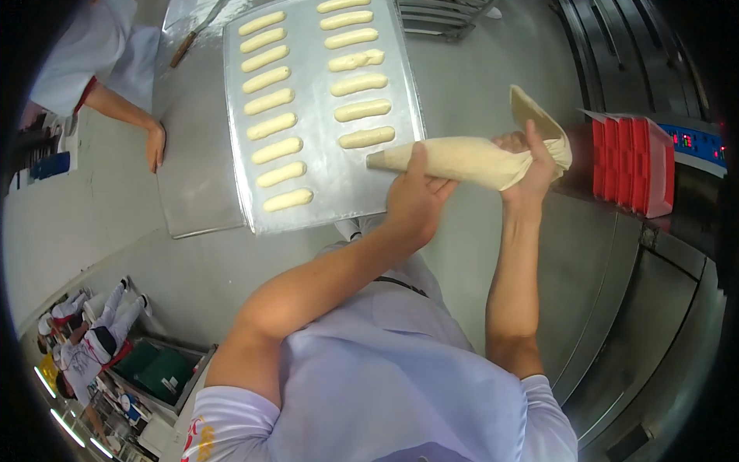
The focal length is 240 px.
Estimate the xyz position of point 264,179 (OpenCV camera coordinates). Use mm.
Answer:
(-173, -86, 365)

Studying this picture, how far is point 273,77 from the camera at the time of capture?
0.318 metres

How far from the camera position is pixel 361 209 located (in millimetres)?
394

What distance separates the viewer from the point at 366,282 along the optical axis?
1.028 ft

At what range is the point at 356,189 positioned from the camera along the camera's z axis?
38.7cm

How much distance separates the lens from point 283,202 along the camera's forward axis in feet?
1.257

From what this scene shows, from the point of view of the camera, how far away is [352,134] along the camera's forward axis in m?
0.357

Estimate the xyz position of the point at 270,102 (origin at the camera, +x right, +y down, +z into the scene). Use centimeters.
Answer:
(-16.5, -21.4, 33.2)

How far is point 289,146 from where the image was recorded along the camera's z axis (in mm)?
352

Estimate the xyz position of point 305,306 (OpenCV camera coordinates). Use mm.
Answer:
(-81, 96, 285)

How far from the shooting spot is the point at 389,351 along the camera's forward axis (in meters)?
0.245

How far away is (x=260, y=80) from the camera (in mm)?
317
